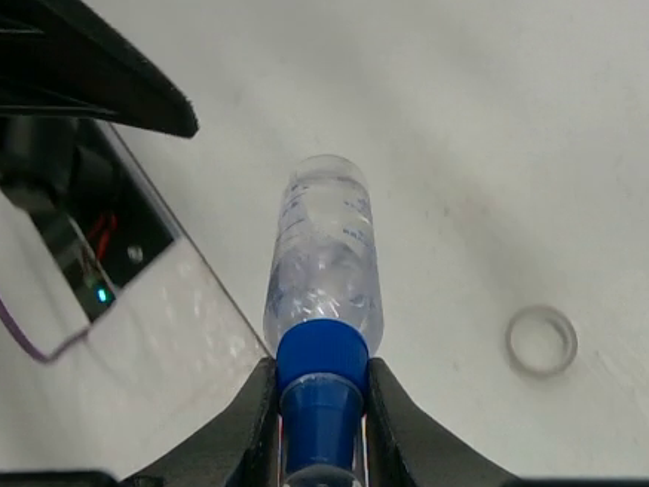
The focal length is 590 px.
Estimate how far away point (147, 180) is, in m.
0.569
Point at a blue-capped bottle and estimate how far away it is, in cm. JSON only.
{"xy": [324, 299], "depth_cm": 14.9}
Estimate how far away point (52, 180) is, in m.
0.463
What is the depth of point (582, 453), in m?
0.412
